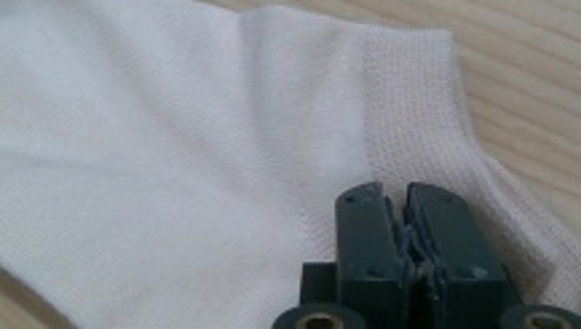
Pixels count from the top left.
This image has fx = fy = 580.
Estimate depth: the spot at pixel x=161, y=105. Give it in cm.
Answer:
about 13.3cm
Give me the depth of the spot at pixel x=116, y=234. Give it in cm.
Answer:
about 11.3cm
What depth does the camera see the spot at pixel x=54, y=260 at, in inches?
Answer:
about 4.4in
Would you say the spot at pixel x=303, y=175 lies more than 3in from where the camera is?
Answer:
yes
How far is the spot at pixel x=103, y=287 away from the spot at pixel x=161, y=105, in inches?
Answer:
about 1.8in
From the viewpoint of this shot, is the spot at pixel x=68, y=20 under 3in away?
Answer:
no
